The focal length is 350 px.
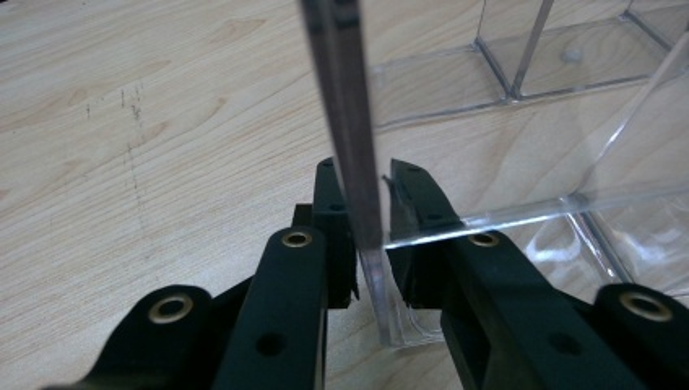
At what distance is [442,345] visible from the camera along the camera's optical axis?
0.366 feet

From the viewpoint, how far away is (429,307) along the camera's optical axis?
85mm

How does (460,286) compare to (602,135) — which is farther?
(602,135)

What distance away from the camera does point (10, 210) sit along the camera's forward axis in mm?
167

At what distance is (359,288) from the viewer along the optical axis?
112mm

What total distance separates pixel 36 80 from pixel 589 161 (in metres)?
0.315

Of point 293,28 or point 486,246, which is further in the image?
point 293,28

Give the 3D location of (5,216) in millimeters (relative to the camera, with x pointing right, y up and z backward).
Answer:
(-160, -10, -165)

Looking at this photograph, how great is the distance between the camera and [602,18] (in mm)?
196

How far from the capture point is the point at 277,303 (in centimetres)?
5.9

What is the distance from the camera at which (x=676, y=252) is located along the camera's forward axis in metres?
0.107

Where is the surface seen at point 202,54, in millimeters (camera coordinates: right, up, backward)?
(-89, 88, -220)

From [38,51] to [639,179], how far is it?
35.9 centimetres

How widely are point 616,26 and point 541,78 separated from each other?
6.4 cm

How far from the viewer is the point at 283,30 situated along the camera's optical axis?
22.5 centimetres

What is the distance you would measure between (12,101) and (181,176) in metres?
0.147

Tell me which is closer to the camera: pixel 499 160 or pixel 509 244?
pixel 509 244

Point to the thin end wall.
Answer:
[350, 122]
